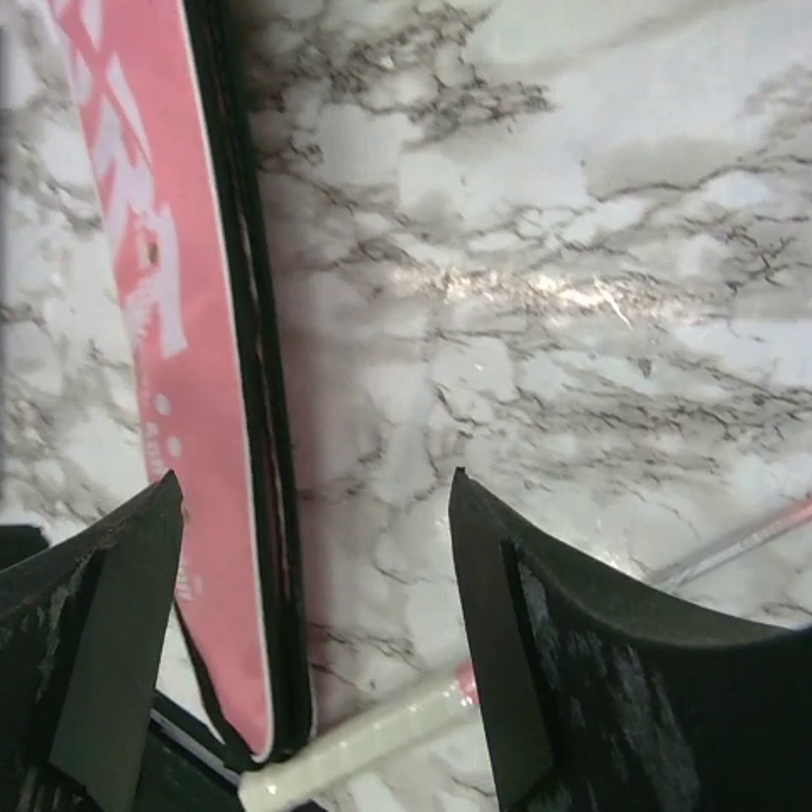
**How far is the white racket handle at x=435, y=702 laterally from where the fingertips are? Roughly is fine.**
Estimate: 0.05 meters right.

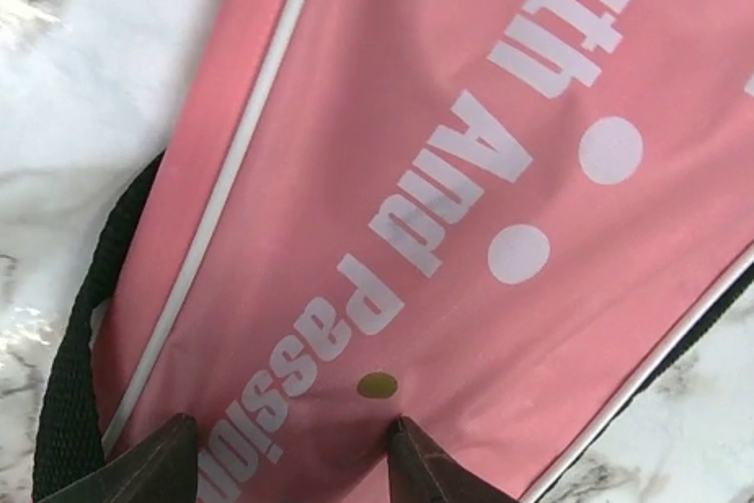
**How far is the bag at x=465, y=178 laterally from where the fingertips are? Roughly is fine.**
Estimate: 0.04 meters right.

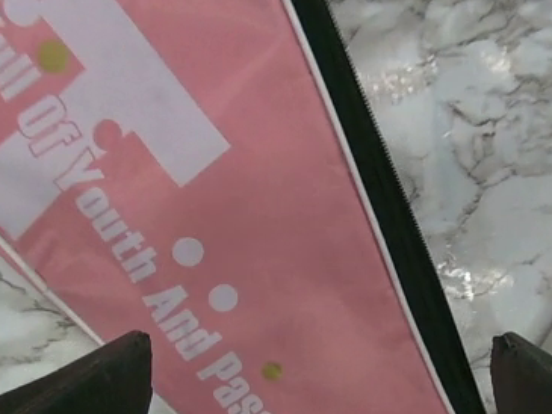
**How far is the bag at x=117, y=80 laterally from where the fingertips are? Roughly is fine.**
Estimate: 0.08 meters left.

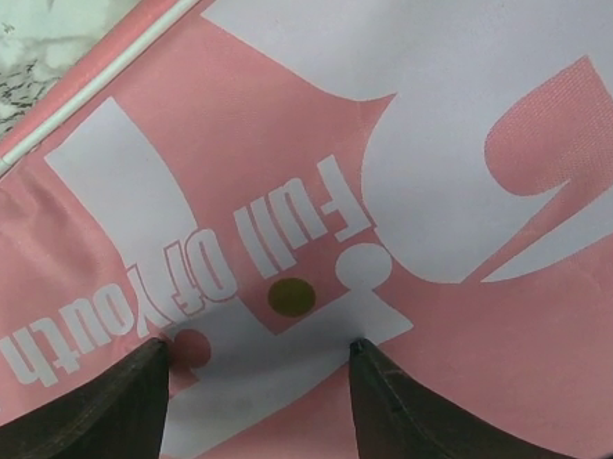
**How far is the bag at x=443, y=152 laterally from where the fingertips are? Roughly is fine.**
Estimate: 0.04 meters right.

